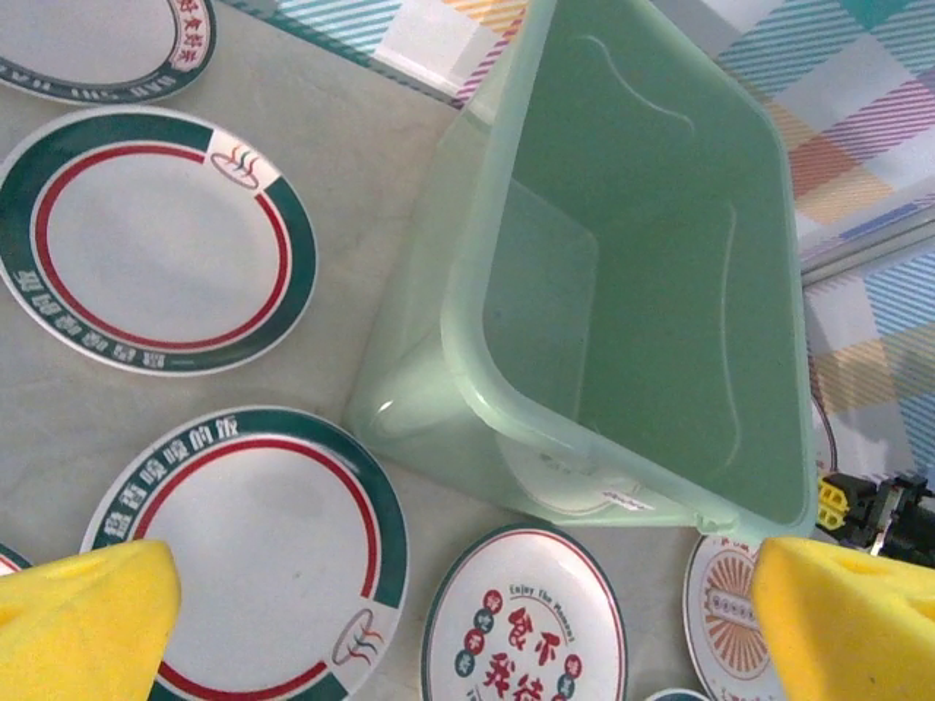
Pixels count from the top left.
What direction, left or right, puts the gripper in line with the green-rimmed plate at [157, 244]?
left

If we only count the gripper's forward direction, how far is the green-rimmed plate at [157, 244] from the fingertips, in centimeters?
28.5

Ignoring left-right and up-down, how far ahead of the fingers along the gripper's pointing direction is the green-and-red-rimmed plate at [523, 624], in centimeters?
21.7

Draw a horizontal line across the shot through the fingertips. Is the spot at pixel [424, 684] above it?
no

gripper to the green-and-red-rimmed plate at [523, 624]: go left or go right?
right

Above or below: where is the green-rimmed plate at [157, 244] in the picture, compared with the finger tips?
above

